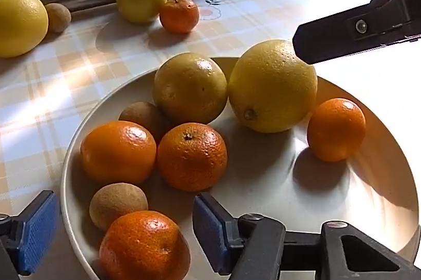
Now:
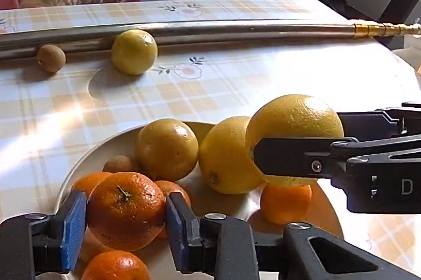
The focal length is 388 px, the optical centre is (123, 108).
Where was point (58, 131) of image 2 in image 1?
[67, 90]
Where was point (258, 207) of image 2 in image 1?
[305, 145]
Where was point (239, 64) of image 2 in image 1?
[260, 0]
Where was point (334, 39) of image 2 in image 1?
out of view
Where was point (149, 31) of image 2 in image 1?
out of view
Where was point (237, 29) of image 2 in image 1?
out of view
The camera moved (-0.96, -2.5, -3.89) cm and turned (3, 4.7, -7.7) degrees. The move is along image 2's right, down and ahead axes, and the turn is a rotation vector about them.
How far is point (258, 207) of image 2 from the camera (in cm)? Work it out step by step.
Same point in image 1: (305, 145)
Lens distortion: too large to triangulate
Depth ≈ 26.6 cm
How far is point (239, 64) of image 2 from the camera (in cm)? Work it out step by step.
Same point in image 1: (260, 0)
Lens distortion: too large to triangulate
Depth ≈ 43.7 cm
